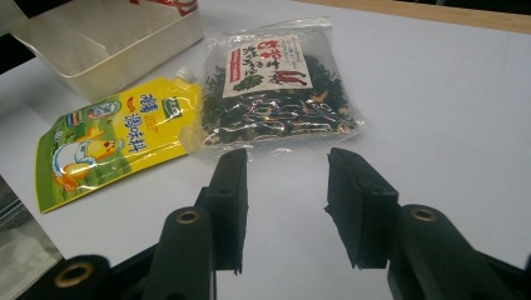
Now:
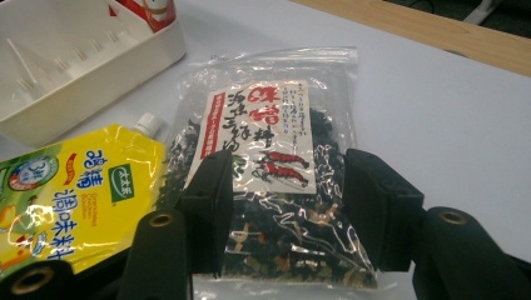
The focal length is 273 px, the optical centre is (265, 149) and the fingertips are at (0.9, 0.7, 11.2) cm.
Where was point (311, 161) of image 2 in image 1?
[307, 73]
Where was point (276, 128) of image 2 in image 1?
[280, 59]
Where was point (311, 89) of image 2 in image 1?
[301, 39]
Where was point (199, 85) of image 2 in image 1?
[219, 47]
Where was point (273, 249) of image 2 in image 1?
[289, 117]
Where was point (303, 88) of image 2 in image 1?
[296, 39]
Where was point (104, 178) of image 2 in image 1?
[159, 105]
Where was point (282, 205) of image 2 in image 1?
[291, 94]
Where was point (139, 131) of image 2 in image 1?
[179, 78]
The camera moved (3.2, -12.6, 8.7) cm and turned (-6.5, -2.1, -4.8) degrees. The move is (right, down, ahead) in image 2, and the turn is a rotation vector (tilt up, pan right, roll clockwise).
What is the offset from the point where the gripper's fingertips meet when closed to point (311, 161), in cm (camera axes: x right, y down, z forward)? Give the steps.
Match in image 1: (307, 73)
Lens distortion: small
With the camera's turn undone = (307, 73) rotated by (6.5, 2.1, 4.8) degrees = (327, 42)
Parallax in y = 42 - 161 = -119 px
Pixels from centre = 42 - 149 = -107 px
Depth = (focal length × move down - pixels from centre × move ahead) / parallax = (273 × (-12.6) - (-107) × 8.7) / (-119) = (-3439.8 - (-930.9)) / (-119) = -2508.9 / (-119) = 21.1 cm
Right of the camera = (x - centre x) × depth / focal length = (311 - 265) × 21.1 / 273 = 3.6 cm
Down from the camera = (y - centre y) × depth / focal length = (161 - 149) × 21.1 / 273 = 0.9 cm
From the fingertips = (right, down, depth) - fingertips = (3.6, 0.9, 21.1) - (0.9, 0.7, 11.2) = (2.7, 0.2, 9.9) cm
Between the fingers? no
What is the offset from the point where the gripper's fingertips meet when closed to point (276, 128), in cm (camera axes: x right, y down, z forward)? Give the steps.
Match in image 1: (280, 59)
Lens distortion: small
With the camera's turn undone = (280, 59) rotated by (6.5, 2.1, 4.8) degrees = (300, 25)
Parallax in y = 25 - 128 = -103 px
Pixels from centre = 25 - 149 = -124 px
Depth = (focal length × move down - pixels from centre × move ahead) / parallax = (273 × (-12.6) - (-124) × 8.7) / (-103) = (-3439.8 - (-1078.8)) / (-103) = -2361 / (-103) = 22.9 cm
Right of the camera = (x - centre x) × depth / focal length = (276 - 265) × 22.9 / 273 = 0.9 cm
Down from the camera = (y - centre y) × depth / focal length = (128 - 149) × 22.9 / 273 = -1.8 cm
From the fingertips = (right, down, depth) - fingertips = (0.9, -1.8, 22.9) - (0.9, 0.7, 11.2) = (0.0, -2.5, 11.7) cm
Between the fingers? no
